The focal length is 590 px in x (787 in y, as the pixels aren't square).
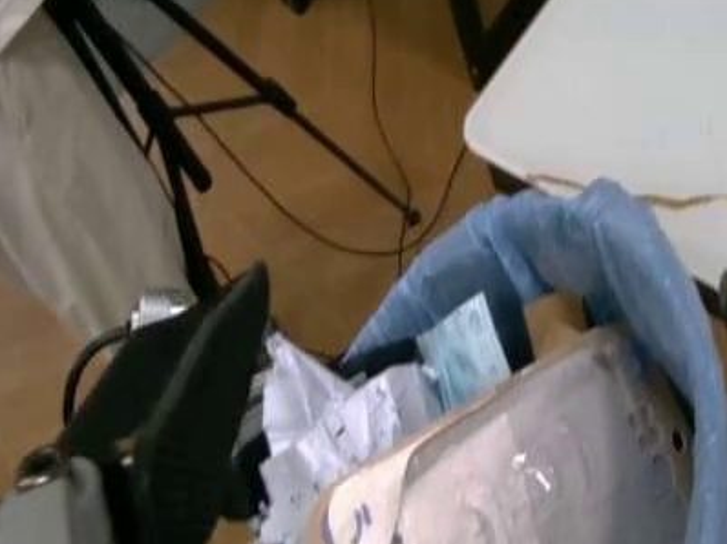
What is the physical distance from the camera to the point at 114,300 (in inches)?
34.10

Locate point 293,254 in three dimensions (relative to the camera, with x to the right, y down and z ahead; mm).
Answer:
(-183, -35, 1639)

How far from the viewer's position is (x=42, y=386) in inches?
70.75

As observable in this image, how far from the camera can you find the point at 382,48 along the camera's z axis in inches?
74.83

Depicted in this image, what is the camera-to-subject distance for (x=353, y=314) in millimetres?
1452

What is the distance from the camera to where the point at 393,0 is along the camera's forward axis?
2.002 metres

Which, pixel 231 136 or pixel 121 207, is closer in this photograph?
pixel 121 207

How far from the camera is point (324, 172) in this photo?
173.8 cm

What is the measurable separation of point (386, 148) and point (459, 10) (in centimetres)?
35.7

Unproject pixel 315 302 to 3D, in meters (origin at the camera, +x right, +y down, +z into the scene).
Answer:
(-0.116, 0.057, 1.529)

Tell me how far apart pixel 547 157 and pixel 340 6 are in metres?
1.793

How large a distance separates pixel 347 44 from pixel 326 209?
1.768ft

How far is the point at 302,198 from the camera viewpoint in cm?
173.0

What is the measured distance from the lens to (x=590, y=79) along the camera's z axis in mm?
461

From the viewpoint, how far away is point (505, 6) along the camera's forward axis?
1643 mm

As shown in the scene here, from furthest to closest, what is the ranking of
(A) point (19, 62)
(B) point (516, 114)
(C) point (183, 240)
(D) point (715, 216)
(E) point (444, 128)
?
(E) point (444, 128) → (C) point (183, 240) → (A) point (19, 62) → (B) point (516, 114) → (D) point (715, 216)

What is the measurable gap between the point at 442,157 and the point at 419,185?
0.281 ft

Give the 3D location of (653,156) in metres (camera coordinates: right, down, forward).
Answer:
(0.210, -0.063, 0.408)

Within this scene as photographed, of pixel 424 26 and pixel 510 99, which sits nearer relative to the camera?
pixel 510 99

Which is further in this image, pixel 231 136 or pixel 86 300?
pixel 231 136

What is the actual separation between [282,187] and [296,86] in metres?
0.335

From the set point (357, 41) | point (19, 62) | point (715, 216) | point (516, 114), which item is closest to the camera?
point (715, 216)

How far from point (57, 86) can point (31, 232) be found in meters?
0.140
